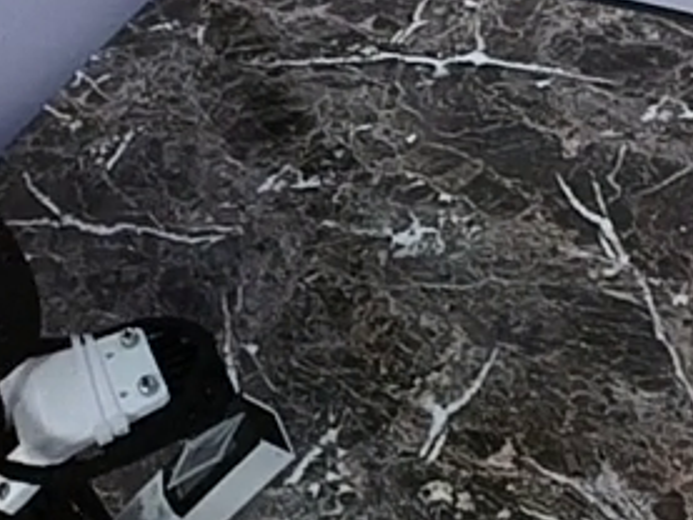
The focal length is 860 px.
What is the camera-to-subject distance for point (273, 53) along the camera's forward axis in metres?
0.657

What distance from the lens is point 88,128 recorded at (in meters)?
0.672

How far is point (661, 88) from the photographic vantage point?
0.517 m

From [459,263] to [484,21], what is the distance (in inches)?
8.80

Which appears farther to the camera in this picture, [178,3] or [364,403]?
[178,3]

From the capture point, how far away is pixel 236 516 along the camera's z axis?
42.3 centimetres

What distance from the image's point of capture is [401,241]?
500 mm

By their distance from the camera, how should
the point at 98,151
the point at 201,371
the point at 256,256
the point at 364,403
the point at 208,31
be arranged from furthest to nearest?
the point at 208,31
the point at 98,151
the point at 256,256
the point at 364,403
the point at 201,371

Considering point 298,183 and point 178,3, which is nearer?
point 298,183

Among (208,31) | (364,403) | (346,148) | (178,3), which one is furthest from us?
(178,3)

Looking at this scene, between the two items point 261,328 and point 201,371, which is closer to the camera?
point 201,371

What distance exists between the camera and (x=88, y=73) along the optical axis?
2.387ft

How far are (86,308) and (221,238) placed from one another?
0.332 ft

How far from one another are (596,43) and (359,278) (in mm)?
238

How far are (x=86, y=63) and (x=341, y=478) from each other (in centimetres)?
48.8

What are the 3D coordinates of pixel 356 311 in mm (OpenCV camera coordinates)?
(6, 29, 479)

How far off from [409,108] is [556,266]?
0.171 metres

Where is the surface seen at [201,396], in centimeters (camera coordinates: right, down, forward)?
(-5.1, 4.7, 29.6)

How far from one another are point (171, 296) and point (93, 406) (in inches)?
9.76

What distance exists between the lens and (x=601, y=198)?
1.563 feet

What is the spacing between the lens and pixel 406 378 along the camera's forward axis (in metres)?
0.442

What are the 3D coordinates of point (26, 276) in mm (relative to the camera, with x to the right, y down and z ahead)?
(-92, 3, 236)

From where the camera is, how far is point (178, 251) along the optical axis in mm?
552
